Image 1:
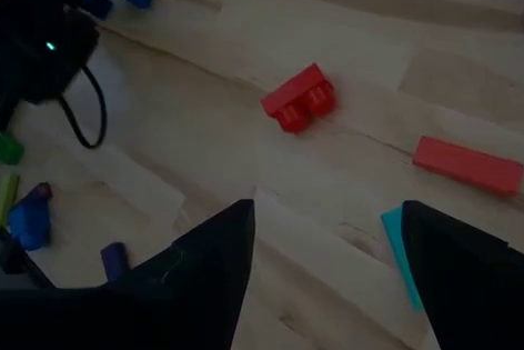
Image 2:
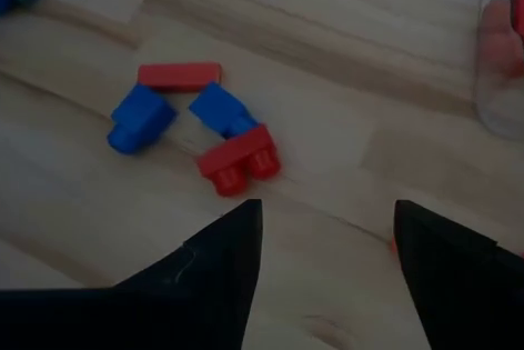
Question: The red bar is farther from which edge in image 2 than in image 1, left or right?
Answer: right

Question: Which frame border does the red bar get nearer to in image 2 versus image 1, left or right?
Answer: left

